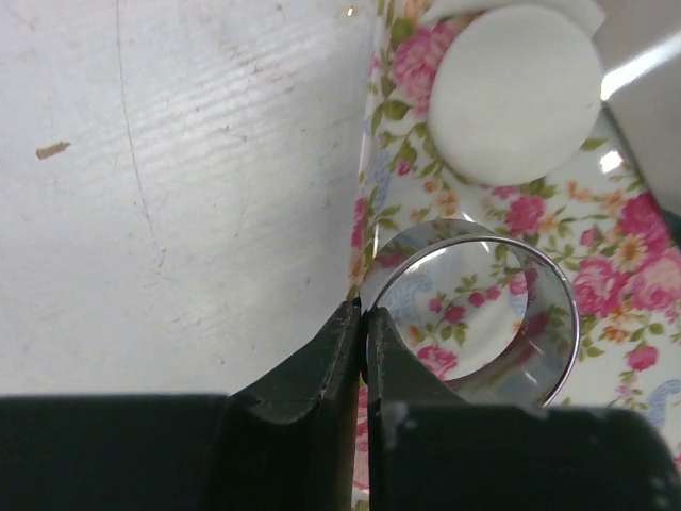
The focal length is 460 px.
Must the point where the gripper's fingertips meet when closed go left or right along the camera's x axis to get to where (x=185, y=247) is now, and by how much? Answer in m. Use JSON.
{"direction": "left", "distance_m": 0.069}

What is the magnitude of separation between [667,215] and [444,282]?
101 mm

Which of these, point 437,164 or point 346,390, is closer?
point 346,390

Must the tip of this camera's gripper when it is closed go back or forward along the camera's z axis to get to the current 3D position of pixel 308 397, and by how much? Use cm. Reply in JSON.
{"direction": "back", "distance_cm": 7.3}

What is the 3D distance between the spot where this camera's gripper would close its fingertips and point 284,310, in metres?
0.057

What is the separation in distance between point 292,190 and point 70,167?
0.263 feet

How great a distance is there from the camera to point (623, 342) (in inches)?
8.08

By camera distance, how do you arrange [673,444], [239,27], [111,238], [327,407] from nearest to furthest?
[327,407] < [239,27] < [111,238] < [673,444]

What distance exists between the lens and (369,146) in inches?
6.42

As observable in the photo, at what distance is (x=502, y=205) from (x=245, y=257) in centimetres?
10.7

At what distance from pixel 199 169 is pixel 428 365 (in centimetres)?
12.6

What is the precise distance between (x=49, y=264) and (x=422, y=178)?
0.488 ft

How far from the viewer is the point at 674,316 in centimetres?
20.3

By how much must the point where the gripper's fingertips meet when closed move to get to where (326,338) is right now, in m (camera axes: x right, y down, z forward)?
(-0.012, 0.001, -0.039)

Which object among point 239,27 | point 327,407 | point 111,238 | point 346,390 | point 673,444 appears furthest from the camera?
point 673,444

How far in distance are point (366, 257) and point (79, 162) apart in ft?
0.364

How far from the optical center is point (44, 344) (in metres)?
0.197

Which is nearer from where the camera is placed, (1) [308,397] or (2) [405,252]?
(1) [308,397]

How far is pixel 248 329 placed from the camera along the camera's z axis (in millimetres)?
199

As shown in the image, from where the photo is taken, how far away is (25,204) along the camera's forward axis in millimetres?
180

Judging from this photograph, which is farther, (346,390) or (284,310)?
(284,310)

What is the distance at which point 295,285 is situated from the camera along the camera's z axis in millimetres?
194

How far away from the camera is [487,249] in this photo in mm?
188

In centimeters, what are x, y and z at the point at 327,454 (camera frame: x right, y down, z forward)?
(-0.2, 2.9, 6.8)

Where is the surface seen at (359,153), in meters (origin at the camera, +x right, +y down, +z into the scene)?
(0.008, -0.039, 0.179)

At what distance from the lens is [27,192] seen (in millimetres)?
179

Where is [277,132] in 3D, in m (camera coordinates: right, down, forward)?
(-0.023, -0.046, 0.175)
